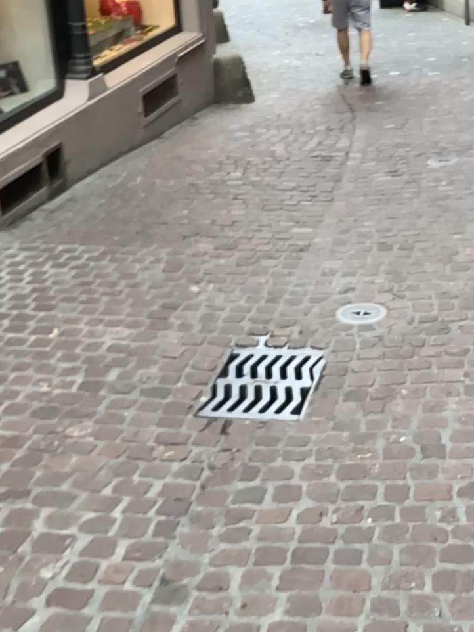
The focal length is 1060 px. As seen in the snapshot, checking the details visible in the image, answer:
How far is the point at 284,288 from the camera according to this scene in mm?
4621

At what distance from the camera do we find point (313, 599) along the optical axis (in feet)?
8.49

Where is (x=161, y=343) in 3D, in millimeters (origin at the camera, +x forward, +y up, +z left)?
(4175, -103, 293)

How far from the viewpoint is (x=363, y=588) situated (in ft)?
8.53

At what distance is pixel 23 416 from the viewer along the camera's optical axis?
3.63 meters

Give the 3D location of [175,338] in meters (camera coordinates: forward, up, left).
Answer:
(4.22, -0.08, 0.24)

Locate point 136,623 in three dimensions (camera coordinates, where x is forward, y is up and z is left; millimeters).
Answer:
(2579, -719, 233)

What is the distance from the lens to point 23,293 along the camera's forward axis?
15.4 ft

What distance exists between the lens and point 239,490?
3.11 m

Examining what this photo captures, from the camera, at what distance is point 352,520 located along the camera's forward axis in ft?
9.49

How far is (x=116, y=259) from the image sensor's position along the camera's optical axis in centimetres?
505

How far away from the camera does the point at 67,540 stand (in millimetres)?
2925
